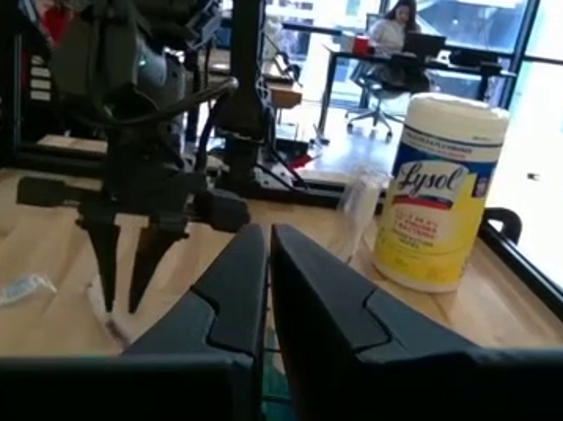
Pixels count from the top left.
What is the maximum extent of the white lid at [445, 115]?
0.096 m
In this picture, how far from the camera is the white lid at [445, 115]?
0.522 m
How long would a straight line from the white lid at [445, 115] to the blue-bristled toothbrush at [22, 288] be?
0.453 m
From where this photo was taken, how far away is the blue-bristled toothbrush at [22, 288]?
0.483 m
